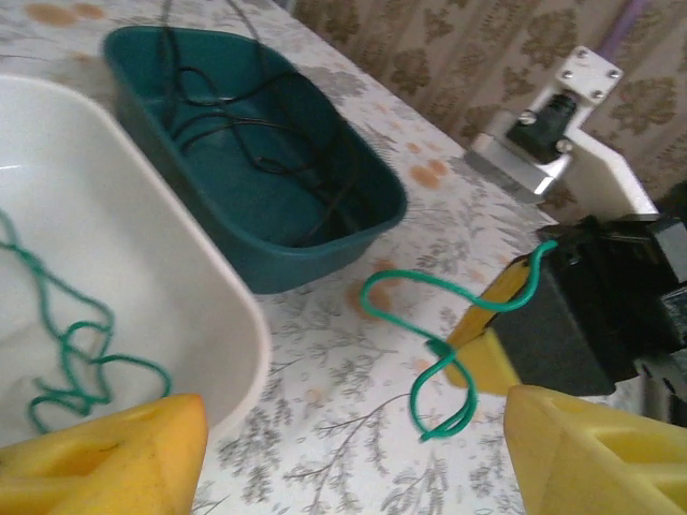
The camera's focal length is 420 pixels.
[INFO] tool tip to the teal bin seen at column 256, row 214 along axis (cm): 25.2
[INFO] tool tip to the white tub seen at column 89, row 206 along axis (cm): 19.0
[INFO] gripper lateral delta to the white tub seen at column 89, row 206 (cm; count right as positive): -17.2
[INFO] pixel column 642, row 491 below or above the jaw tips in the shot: below
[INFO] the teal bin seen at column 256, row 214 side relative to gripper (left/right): left
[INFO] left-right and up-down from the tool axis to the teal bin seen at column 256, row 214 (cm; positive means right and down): -7.7, 4.4
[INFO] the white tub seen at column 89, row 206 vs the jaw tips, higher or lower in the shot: higher
